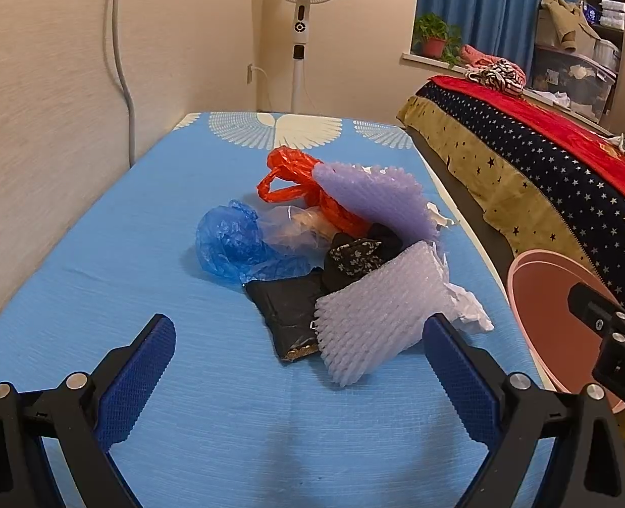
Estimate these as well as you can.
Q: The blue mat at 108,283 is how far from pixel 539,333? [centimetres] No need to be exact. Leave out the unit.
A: 56
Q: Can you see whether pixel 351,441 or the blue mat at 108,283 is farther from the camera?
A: blue mat at 108,283
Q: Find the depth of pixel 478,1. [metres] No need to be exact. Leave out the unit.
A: 1.49
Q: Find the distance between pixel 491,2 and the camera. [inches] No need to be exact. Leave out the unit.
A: 57
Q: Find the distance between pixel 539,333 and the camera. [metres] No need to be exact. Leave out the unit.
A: 0.38
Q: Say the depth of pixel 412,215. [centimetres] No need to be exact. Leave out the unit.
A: 23
